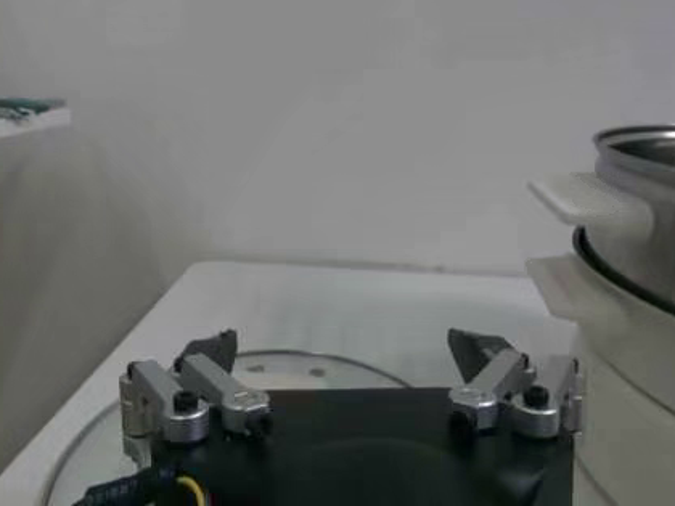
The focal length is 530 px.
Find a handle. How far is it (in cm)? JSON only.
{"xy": [585, 201], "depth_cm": 29.6}
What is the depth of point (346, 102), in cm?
65.0
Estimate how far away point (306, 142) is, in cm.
67.1
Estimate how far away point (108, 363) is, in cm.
48.3
